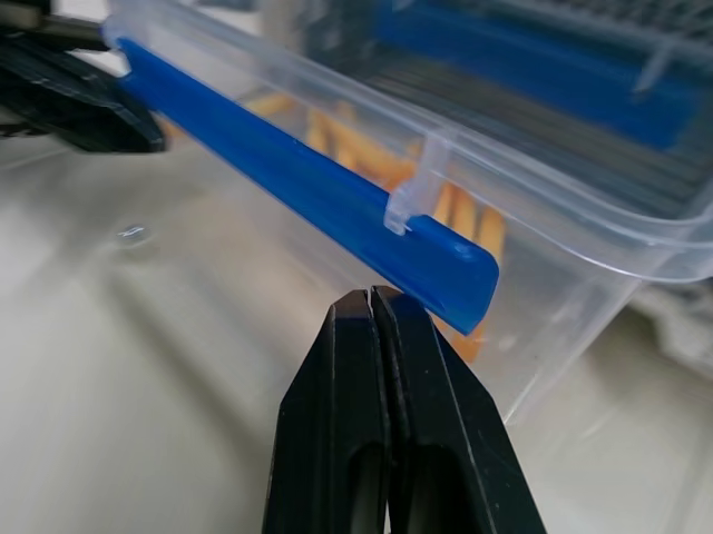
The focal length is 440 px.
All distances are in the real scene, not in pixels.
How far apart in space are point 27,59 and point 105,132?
0.034m

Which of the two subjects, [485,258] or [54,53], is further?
[54,53]

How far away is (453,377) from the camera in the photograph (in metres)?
0.064

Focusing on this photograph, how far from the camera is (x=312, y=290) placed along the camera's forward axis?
0.635 feet

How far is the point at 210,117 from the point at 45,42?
2.89 inches

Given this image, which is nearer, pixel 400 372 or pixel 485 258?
pixel 400 372

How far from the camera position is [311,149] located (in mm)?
115

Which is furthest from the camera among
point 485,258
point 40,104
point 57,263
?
point 57,263

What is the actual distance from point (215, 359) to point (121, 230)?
0.317 feet

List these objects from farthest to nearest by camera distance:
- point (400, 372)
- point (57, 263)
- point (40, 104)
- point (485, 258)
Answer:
point (57, 263) > point (40, 104) > point (485, 258) > point (400, 372)

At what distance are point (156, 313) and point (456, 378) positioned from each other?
156mm

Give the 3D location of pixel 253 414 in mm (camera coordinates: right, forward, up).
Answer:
(-34, 155, -53)

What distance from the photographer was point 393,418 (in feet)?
0.199

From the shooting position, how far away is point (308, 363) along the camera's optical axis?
0.069 metres

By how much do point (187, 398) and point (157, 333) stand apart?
34 millimetres

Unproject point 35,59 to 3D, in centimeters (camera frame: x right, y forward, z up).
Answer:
(-10.4, 14.3, 6.8)

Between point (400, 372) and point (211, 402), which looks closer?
point (400, 372)

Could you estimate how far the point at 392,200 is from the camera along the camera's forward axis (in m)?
0.102

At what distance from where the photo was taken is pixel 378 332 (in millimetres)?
75

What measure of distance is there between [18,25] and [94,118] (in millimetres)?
47

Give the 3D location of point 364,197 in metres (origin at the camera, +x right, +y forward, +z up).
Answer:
(0.003, 0.104, 0.016)

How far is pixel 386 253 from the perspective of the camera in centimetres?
10.4

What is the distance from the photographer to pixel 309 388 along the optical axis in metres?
0.064
